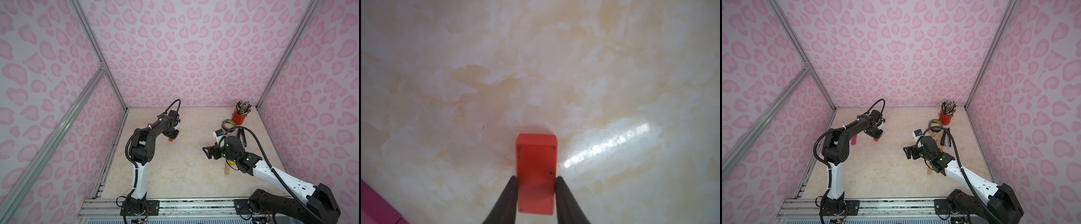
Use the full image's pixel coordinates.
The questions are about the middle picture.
[request] Compute the left/right, up/down and forward/back components of the move to the red block at pixel (x=536, y=170), in the hand frame. Roughly is fine.
[reply] left by 1 mm, then up by 14 mm, then back by 2 mm
